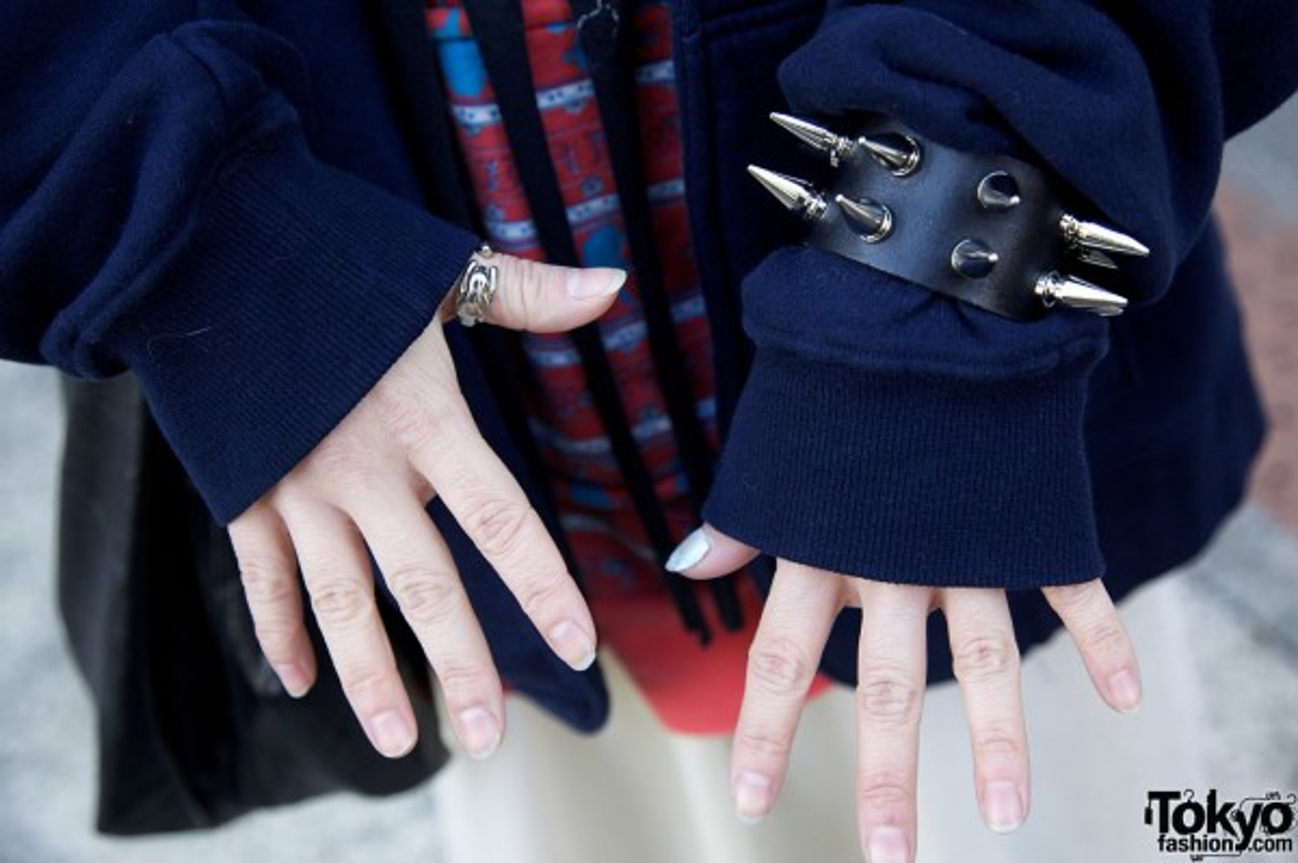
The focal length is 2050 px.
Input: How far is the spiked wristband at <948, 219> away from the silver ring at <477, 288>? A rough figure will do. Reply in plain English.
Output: The spiked wristband at <948, 219> and the silver ring at <477, 288> are 12 cm apart.
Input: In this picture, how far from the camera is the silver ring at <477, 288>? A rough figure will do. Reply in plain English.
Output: The distance between the lens and the silver ring at <477, 288> is 54 cm.
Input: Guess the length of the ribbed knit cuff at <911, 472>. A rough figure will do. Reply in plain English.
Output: At full length, the ribbed knit cuff at <911, 472> measures close to 9 cm.
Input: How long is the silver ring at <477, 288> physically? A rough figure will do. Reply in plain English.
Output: Based on the photo, the length of the silver ring at <477, 288> is estimated at 2 cm.
